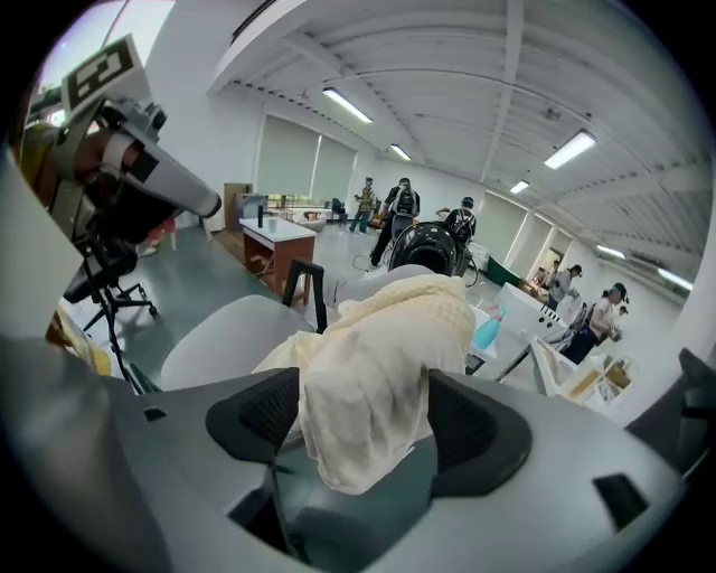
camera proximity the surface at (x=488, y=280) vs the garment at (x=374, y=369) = The garment at (x=374, y=369)
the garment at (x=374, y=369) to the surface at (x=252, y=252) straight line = 1.7 m
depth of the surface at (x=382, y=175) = 4.8 m
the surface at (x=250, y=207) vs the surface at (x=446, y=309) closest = The surface at (x=446, y=309)
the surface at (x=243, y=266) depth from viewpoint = 1.5 m
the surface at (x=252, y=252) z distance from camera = 1.4 m
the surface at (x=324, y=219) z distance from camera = 4.1 m
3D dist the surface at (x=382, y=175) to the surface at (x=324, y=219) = 2.5 m
